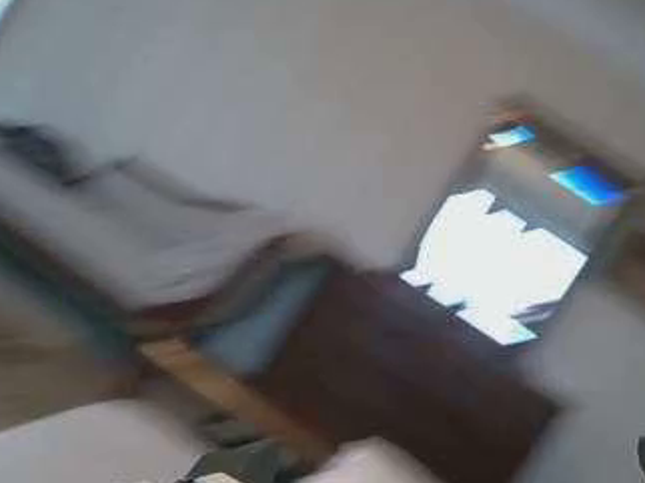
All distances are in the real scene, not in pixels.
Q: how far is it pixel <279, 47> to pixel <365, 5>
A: 0.46 metres or so.
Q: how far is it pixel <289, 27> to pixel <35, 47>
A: 1.26 metres or so.
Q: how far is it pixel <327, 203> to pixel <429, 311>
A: 0.85 metres or so.
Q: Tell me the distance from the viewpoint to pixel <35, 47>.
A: Close to 4.09 metres.
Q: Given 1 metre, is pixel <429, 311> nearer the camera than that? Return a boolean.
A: false
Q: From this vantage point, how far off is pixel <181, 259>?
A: 3.32 metres from the camera.
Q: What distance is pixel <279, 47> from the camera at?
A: Estimated at 3.86 metres.
